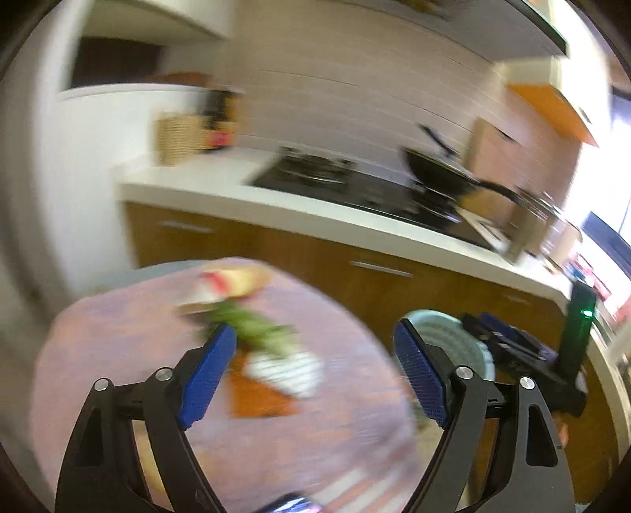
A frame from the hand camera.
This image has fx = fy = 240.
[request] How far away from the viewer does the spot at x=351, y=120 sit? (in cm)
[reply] 87cm or so.
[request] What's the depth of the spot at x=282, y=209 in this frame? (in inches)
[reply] Roughly 19in.
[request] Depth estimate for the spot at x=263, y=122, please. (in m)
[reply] I'd say 0.89m.
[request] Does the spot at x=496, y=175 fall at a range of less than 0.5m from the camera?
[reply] no
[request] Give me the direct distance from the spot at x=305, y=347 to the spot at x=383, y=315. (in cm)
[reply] About 36cm apart.
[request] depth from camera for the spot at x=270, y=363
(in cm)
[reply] About 28cm.
